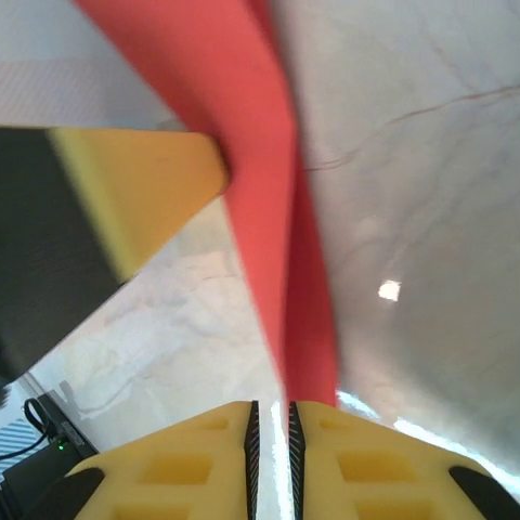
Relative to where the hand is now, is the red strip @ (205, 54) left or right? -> left
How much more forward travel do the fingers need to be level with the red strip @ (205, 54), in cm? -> 4.2 cm
